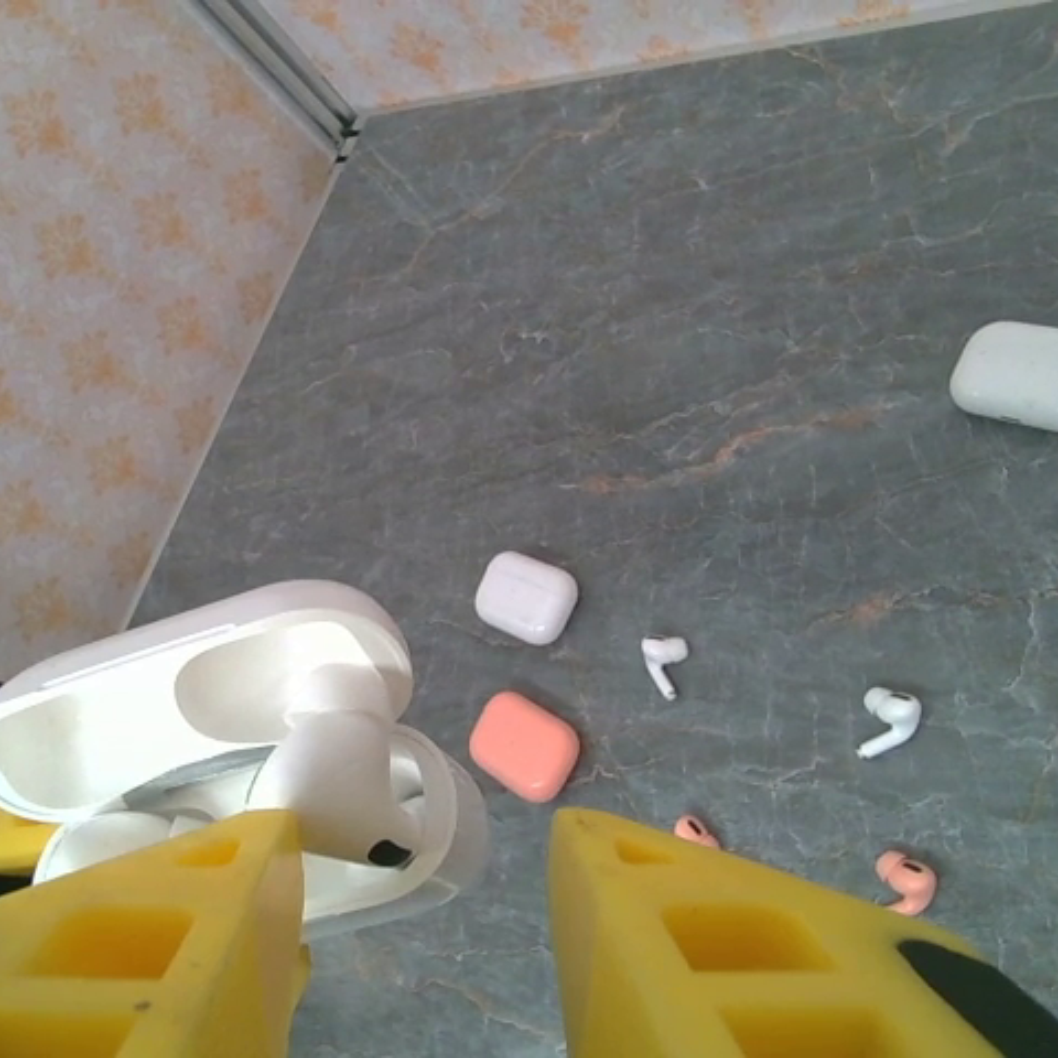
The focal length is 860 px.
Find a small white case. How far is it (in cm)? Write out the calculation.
Position in the image: (1021, 373)
Edge pixels: (1029, 425), (1044, 327)
Apparent size = sqrt((1044 - 1029)^2 + (425 - 327)^2) = 99 px
Actual size ≈ 4.4 cm
Distance = focal length * actual size / apparent size = 860 * 4.4 / 99 = 38.2 cm
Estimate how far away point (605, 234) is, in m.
0.573
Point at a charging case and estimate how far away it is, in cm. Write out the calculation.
Position in the image: (168, 704)
Edge pixels: (156, 622), (207, 777)
Apparent size = sqrt((207 - 156)^2 + (777 - 622)^2) = 163 px
Actual size ≈ 2.1 cm
Distance = focal length * actual size / apparent size = 860 * 2.1 / 163 = 11.1 cm
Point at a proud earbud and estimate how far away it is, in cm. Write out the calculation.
Position in the image: (898, 710)
Edge pixels: (887, 749), (894, 692)
Apparent size = sqrt((894 - 887)^2 + (749 - 692)^2) = 57 px
Actual size ≈ 2.5 cm
Distance = focal length * actual size / apparent size = 860 * 2.5 / 57 = 37.7 cm
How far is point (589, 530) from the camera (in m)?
0.496
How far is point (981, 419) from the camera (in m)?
0.393
